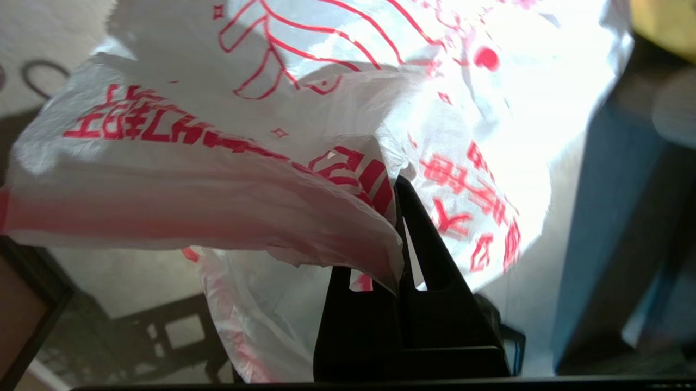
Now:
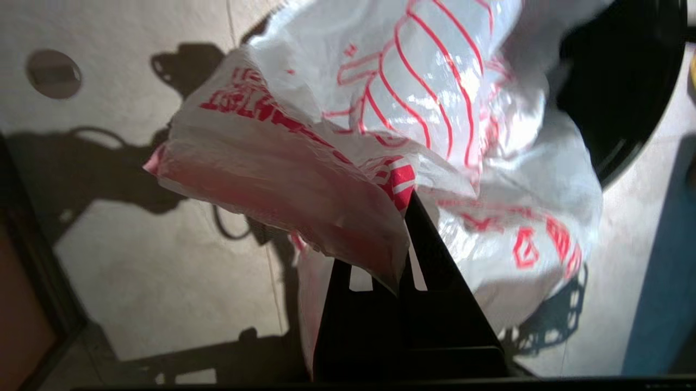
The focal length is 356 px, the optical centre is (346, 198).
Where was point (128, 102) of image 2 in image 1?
[58, 90]
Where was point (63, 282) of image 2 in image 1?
[45, 262]
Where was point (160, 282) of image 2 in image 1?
[133, 250]
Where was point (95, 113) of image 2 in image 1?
[29, 105]
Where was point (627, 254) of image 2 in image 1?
[559, 167]
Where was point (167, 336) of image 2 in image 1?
[151, 294]
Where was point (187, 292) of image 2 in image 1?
[159, 255]
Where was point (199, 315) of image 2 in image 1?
[176, 273]
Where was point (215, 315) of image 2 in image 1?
[190, 271]
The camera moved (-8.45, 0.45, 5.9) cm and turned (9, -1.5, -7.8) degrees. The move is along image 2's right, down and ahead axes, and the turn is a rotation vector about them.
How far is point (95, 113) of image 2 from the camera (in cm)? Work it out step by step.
Same point in image 1: (29, 105)
Lens distortion: small
With the camera's turn undone = (29, 105) rotated by (-9, 1.5, 7.8) degrees = (67, 125)
Parallax in x = 67 − 95 = -28 px
Pixels from centre = 67 − 346 = -279 px
Depth = (focal length × move right − pixels from centre × move ahead) ÷ parallax = (356 × (-8.45) − (-279) × 5.9) ÷ (-28) = (-3008.2 − (-1646.1)) ÷ (-28) = -1362.1 ÷ (-28) = 48.6 cm
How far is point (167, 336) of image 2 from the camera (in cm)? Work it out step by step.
Same point in image 1: (151, 294)
Lens distortion: small
With the camera's turn undone = (151, 294) rotated by (-9, 1.5, 7.8) degrees = (138, 327)
Parallax in x = 138 − 167 = -29 px
Pixels from centre = 138 − 346 = -208 px
Depth = (focal length × move right − pixels from centre × move ahead) ÷ parallax = (356 × (-8.45) − (-208) × 5.9) ÷ (-29) = (-3008.2 − (-1227.2)) ÷ (-29) = -1781 ÷ (-29) = 61.4 cm
